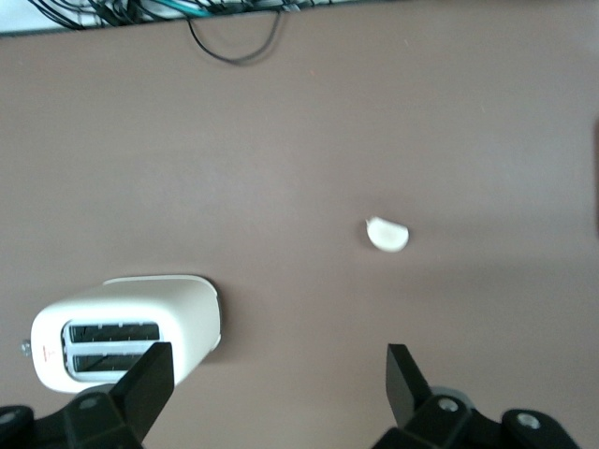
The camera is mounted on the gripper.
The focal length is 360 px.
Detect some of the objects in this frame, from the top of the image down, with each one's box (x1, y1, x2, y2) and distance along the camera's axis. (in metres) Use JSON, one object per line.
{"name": "white plastic piece", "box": [366, 216, 409, 253], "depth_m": 0.576}
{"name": "white plastic piece", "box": [31, 275, 221, 393], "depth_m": 0.514}

